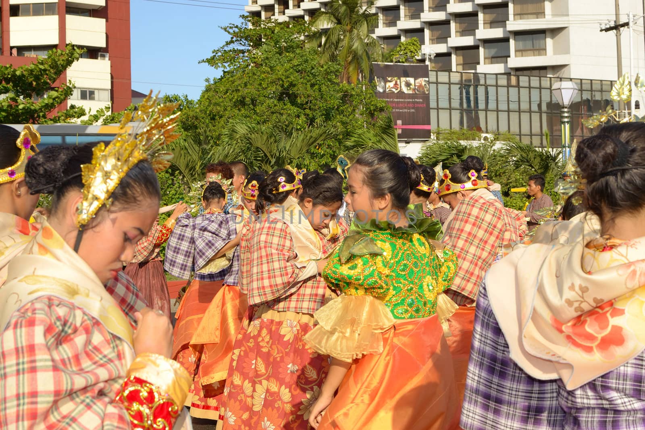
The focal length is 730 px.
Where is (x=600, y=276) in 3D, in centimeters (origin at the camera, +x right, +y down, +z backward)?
(74, 16, -194)

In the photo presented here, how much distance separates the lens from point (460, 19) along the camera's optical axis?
54.3 metres

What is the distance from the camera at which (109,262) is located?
1.91 m

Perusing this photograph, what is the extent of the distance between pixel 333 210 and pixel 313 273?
0.63 m

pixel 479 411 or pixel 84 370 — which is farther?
pixel 479 411

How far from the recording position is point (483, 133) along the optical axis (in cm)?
4269

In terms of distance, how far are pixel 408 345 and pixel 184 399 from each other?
1446 millimetres

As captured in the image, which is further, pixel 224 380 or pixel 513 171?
pixel 513 171

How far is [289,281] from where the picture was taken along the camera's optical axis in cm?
429

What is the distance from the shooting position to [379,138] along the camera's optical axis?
16031 millimetres

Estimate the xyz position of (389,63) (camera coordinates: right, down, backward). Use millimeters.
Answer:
(3616, -8193, -39312)

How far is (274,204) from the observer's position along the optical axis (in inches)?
205

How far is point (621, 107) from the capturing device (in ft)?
16.4

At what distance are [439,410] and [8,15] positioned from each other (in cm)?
4113

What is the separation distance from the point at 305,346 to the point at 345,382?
1262 mm

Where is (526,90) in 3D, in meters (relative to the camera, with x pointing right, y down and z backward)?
(12.91, -7.88, -45.88)

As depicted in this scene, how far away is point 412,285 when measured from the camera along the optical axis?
320 cm

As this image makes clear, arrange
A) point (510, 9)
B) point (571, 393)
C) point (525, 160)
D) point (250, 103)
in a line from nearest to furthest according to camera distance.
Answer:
point (571, 393) → point (525, 160) → point (250, 103) → point (510, 9)

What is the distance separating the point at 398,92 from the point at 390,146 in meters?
26.5

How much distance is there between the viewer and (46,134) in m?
14.2

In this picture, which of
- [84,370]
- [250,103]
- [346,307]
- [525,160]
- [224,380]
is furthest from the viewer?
[250,103]

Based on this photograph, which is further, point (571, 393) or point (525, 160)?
point (525, 160)

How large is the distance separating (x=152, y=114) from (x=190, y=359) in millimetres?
4490
